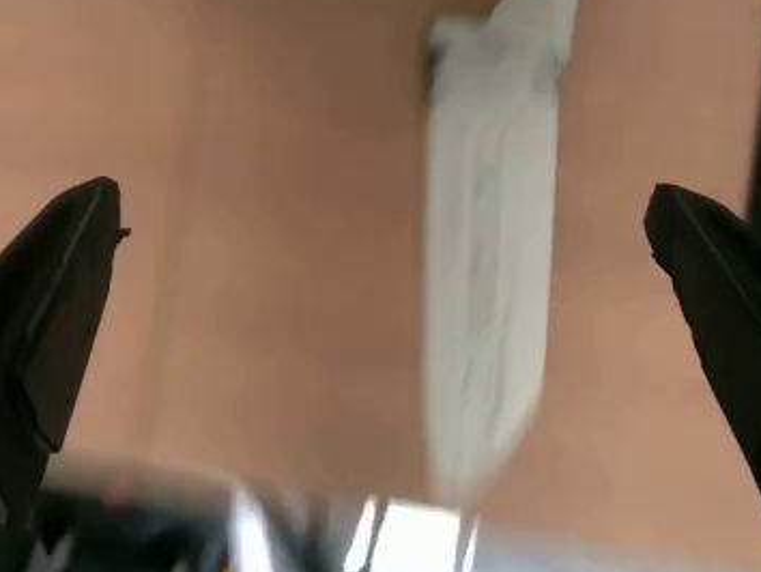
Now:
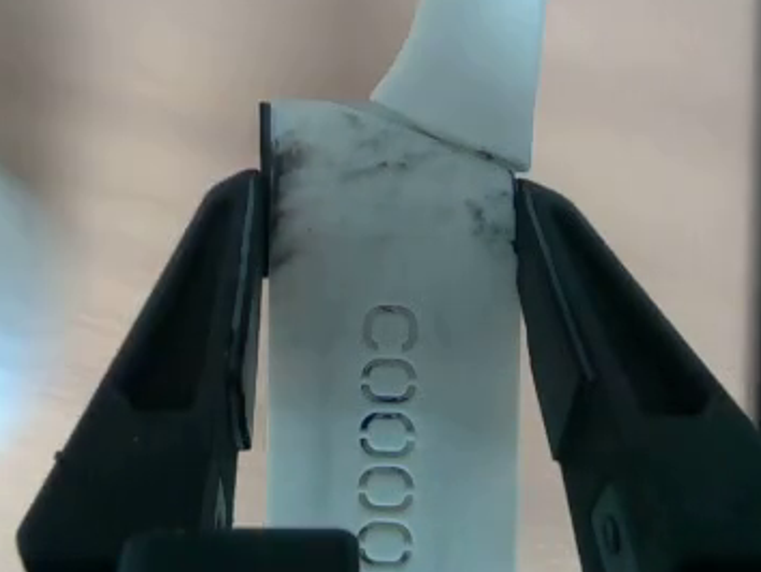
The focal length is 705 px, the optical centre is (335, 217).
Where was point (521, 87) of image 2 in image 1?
moved
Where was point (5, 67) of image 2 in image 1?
out of view
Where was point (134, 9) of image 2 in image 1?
out of view
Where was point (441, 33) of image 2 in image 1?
moved
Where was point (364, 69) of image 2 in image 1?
out of view
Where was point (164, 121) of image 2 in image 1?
out of view
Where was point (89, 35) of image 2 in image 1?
out of view
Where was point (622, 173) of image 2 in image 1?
out of view
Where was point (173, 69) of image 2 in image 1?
out of view
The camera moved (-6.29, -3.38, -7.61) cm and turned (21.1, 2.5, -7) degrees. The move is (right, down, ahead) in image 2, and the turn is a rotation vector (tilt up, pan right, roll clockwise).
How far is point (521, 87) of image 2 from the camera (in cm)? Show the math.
Same point in image 1: it moved, so can't triangulate
Estimated depth: about 13.9 cm
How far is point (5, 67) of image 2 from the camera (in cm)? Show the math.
Same point in image 1: out of view, so can't triangulate
Estimated depth: about 40.6 cm
